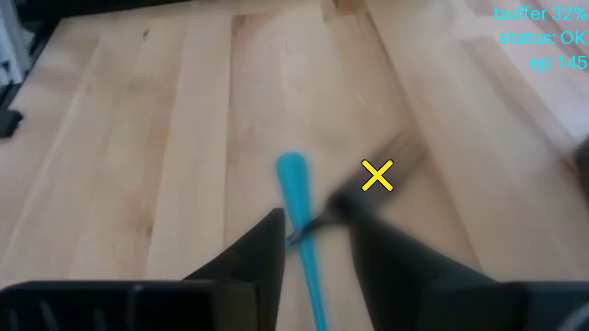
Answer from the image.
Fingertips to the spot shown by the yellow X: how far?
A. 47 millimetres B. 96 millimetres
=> B
